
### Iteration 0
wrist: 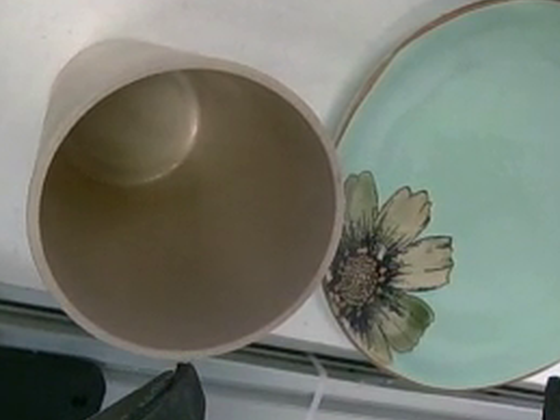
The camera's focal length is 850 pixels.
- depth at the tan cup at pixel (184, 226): 0.325m
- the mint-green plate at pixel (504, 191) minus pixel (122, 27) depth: 0.068m

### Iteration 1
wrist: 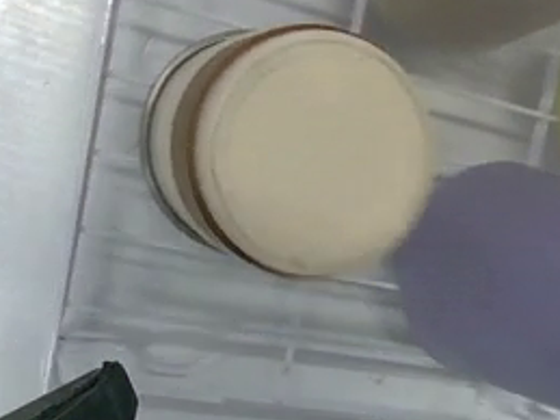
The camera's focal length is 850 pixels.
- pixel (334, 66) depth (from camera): 0.222m
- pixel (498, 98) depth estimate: 0.377m
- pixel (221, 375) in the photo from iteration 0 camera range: 0.405m
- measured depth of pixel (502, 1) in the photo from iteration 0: 0.367m

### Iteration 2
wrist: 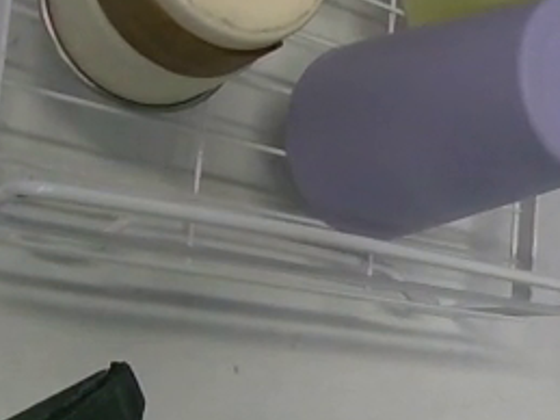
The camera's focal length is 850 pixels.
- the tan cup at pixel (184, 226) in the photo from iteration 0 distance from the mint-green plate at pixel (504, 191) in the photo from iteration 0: 0.171m
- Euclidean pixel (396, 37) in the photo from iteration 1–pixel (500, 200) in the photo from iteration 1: 0.109m
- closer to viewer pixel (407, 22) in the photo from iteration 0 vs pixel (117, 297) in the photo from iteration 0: pixel (117, 297) in the photo from iteration 0
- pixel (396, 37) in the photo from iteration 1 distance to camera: 0.363m
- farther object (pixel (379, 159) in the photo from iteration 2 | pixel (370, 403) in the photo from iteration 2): pixel (370, 403) in the photo from iteration 2
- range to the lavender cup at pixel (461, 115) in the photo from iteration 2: 0.275m
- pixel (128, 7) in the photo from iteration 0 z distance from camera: 0.344m
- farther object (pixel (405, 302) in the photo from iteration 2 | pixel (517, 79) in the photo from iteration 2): pixel (405, 302) in the photo from iteration 2
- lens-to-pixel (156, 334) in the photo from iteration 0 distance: 0.255m
